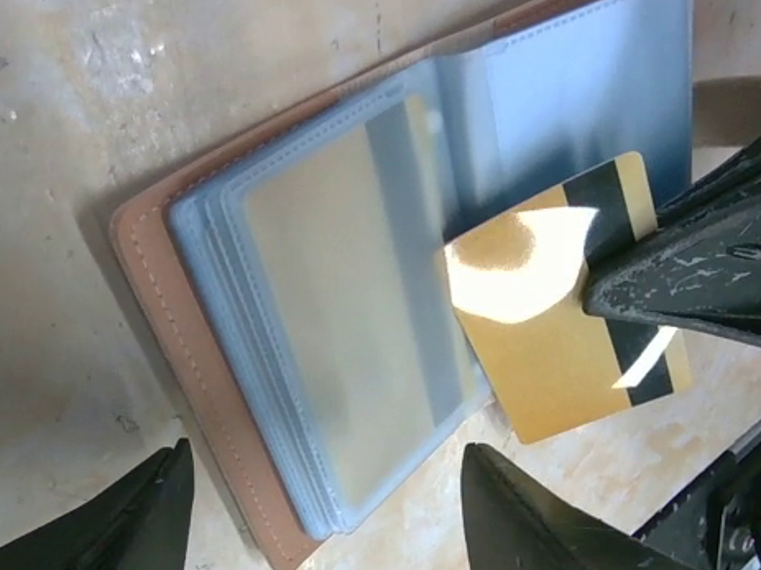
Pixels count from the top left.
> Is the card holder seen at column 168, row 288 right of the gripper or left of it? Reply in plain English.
To grasp the card holder seen at column 168, row 288, the jaws have to slide left.
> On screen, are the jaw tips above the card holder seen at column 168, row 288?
No.
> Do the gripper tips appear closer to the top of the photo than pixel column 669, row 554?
Yes.
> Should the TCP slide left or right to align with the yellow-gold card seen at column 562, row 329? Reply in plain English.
Aligning the TCP with the yellow-gold card seen at column 562, row 329 requires a shift to the right.
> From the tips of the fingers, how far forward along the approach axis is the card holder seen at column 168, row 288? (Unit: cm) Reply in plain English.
Projected onto the approach axis, the distance from the fingertips to the card holder seen at column 168, row 288 comes to 2.3 centimetres.
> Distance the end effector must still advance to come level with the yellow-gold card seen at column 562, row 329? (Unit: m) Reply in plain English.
The axial distance from the jaws to the yellow-gold card seen at column 562, row 329 is 0.050 metres.
